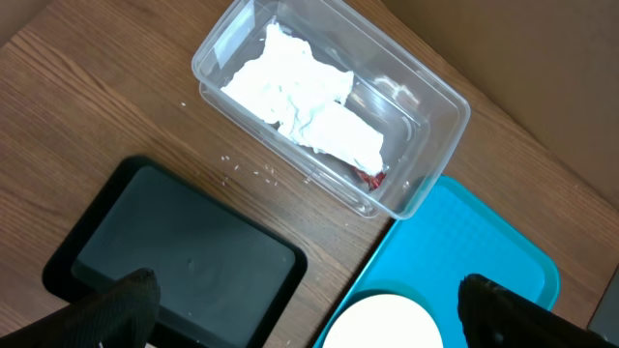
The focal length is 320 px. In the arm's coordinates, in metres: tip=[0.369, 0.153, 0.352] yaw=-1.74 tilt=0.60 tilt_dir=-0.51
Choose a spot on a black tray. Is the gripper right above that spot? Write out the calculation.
Black tray: pixel (153, 225)
Spot straight below the gripper: (254, 223)
Gap right in the image ≈ -0.132 m
Gap up in the image ≈ -0.003 m
Image right, in the arm's axes = (cos(yaw), sin(yaw)) = (cos(-1.74), sin(-1.74)) = (-0.168, -0.986)
Image up, in the arm's axes = (-sin(yaw), cos(yaw)) = (0.986, -0.168)
Move = gap right × image right + gap up × image up = -0.132 × (-0.168, -0.986) + (-0.003) × (0.986, -0.168) = (0.019, 0.131) m
Goal = tip + move = (0.369, 0.153) + (0.019, 0.131) = (0.388, 0.284) m
Distance to move = √(0.019² + 0.131²) = 0.132 m
Lined up (within 0.02 m)? 0.132 ≥ 0.02, so no
